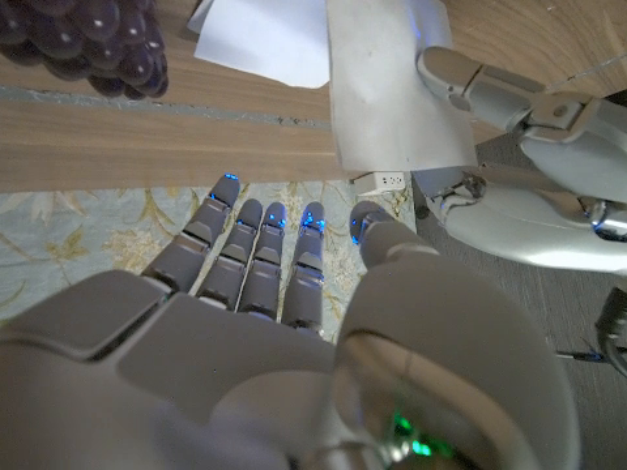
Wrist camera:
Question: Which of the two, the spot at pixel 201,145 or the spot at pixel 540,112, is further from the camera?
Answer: The spot at pixel 201,145 is more distant.

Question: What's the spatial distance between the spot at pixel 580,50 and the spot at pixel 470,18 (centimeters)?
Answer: 19.5 centimeters or so.

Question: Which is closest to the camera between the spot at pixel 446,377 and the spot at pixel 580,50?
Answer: The spot at pixel 446,377, by the look of it.

